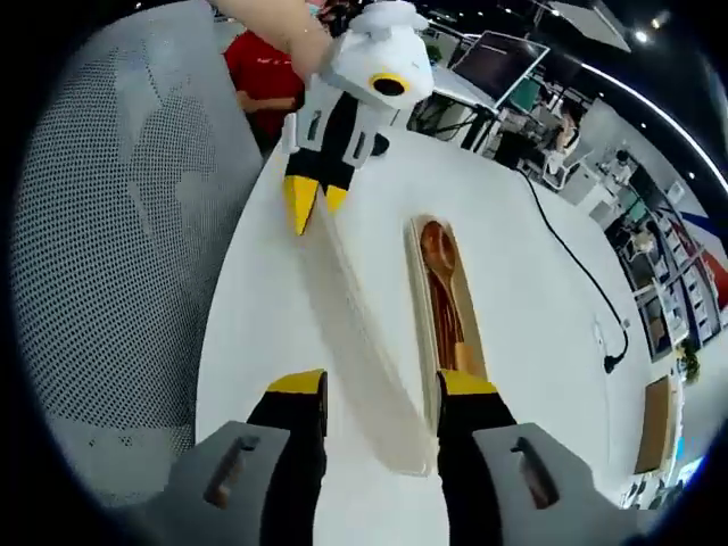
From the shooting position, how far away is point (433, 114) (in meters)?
2.121

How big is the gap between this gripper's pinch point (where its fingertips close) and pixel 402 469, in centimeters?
10.4

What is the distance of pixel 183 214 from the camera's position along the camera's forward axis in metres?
0.162

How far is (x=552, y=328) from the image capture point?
27.1 cm

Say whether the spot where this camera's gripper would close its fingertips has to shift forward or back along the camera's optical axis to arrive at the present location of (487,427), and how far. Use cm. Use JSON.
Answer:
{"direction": "back", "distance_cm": 7.0}

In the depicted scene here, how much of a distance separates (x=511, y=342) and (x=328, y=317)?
0.207 meters

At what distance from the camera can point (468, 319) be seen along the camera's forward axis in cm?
21.6

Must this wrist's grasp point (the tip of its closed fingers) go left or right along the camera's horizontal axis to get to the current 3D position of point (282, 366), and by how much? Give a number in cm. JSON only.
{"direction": "left", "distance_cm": 8.2}

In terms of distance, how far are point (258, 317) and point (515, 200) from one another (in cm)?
51.8

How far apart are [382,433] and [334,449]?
3.9 centimetres

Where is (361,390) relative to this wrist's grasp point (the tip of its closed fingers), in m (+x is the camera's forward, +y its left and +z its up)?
(0.043, 0.022, -0.041)

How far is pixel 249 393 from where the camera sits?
146 mm

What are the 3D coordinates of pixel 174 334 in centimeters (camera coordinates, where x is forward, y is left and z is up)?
(14.4, 16.7, -5.7)

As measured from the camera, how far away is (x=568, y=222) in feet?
1.727

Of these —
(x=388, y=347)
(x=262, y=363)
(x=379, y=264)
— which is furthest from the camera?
(x=379, y=264)

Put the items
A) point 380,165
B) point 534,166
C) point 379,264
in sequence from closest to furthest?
point 379,264 < point 380,165 < point 534,166

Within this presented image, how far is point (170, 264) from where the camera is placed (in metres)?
0.148

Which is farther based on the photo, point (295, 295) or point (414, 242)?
point (414, 242)

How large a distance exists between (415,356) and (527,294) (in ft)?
0.673

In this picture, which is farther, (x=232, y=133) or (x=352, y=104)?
(x=232, y=133)

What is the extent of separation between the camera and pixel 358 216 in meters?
0.278

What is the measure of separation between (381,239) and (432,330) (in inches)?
4.52

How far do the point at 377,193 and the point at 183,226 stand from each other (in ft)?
0.779

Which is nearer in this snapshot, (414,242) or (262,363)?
(262,363)

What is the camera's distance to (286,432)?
6.1cm

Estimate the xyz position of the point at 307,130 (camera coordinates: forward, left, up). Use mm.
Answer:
(154, 50, 103)

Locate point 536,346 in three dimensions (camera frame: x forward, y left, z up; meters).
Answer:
(0.245, -0.207, -0.101)
